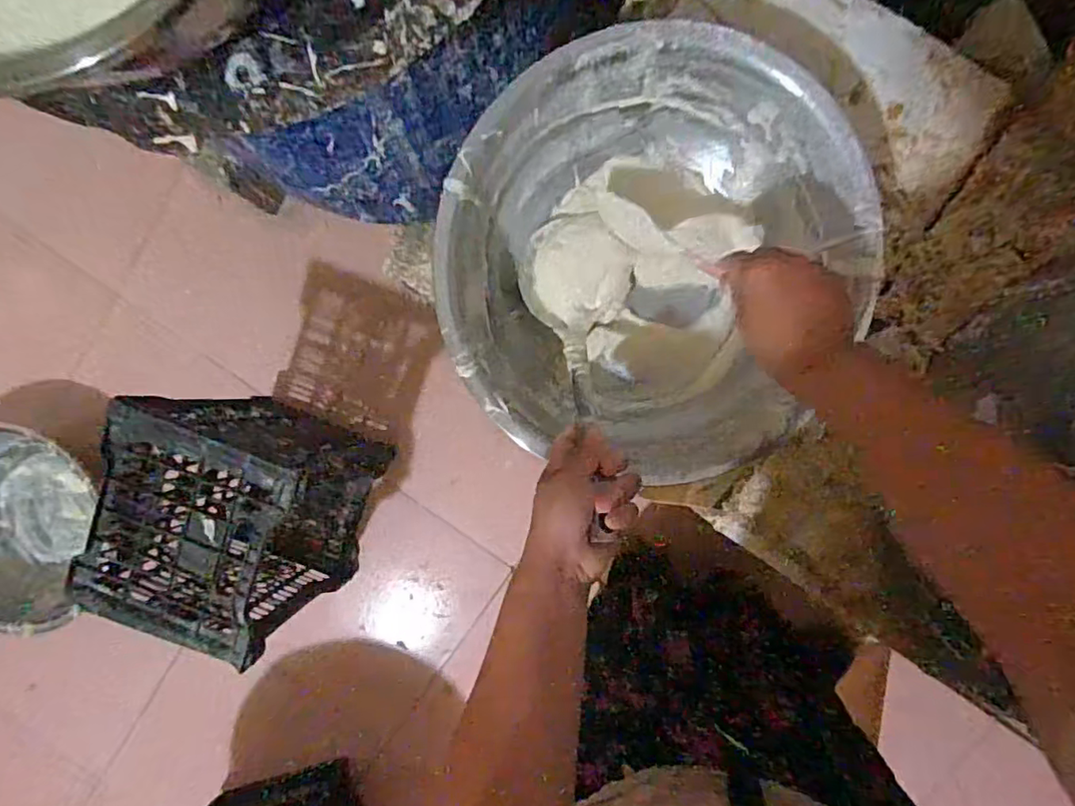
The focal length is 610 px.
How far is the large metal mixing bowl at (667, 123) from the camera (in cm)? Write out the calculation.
Endpoints: (658, 19), (658, 487)
True size ≈ 45.3 cm
Size in the image = 487 - 19 = 468 px
Distance from the camera = focal length · true size / size in the image = 610 · 45.3 / 468 = 59.0 cm
